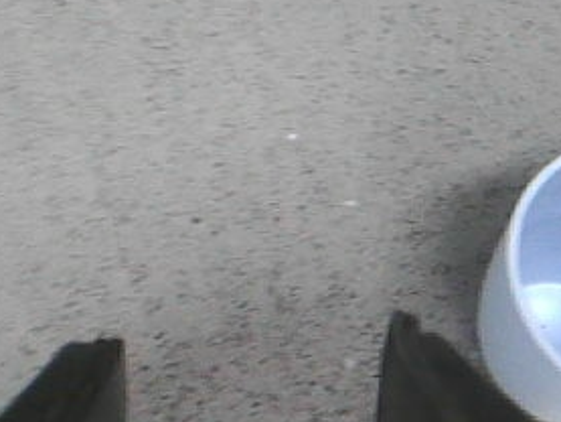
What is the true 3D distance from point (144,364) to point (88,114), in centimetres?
10.5
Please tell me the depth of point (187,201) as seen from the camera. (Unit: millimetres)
388
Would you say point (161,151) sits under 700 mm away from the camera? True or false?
true
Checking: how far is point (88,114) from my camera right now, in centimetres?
40.0
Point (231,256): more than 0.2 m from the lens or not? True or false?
true
